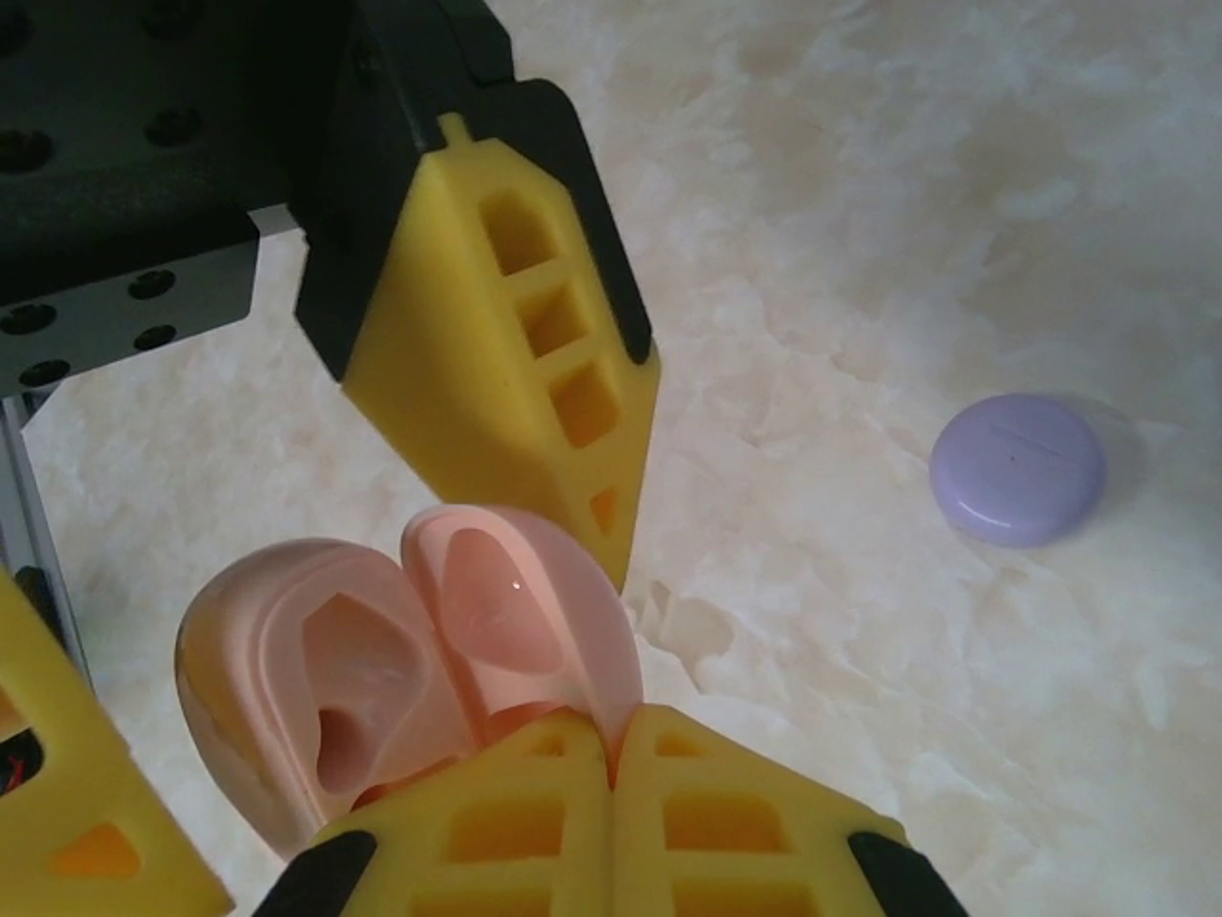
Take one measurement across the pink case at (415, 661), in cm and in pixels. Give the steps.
True size ≈ 4.9 cm
Edge pixels: (189, 728), (619, 601)
Size in pixels = sqrt((619 - 189)^2 + (728 - 601)^2) = 448 px
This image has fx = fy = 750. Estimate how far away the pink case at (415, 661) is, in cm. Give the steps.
Distance = focal length * true size / size in pixels = 750 * 4.9 / 448 = 8.2 cm
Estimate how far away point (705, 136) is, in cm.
36.2
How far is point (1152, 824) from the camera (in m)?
0.20
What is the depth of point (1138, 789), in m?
0.20
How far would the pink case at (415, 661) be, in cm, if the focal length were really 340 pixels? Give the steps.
Distance = focal length * true size / size in pixels = 340 * 4.9 / 448 = 3.7 cm
